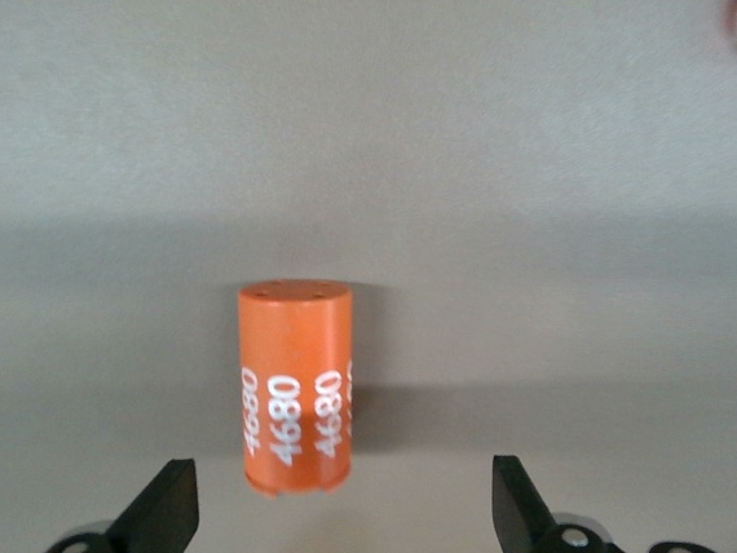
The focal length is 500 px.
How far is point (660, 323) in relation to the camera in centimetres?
22.0

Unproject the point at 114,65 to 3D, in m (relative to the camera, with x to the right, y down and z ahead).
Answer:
(-0.103, -0.086, 0.204)

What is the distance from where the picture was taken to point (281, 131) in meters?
0.208

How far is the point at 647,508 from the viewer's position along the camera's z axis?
0.776 feet

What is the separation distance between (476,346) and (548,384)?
38 mm

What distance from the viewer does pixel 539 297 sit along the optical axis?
0.219 metres

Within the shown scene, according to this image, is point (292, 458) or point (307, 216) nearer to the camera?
point (292, 458)

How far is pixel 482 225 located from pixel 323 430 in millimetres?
107

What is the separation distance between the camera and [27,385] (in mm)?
230

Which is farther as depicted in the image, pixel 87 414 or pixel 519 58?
pixel 87 414

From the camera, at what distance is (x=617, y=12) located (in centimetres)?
19.8

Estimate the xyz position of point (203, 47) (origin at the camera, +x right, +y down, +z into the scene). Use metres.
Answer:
(-0.066, -0.093, 0.203)

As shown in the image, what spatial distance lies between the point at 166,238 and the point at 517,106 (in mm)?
159

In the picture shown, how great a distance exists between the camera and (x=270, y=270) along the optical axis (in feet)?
0.722

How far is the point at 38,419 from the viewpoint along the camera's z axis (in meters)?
0.232

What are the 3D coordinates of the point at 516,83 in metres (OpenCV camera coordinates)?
(0.061, -0.079, 0.203)

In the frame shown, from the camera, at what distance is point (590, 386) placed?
0.741ft

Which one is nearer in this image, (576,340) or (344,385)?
(344,385)

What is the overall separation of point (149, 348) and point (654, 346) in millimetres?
228

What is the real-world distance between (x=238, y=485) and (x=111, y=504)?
6.2 centimetres

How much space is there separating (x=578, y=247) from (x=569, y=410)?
76 millimetres
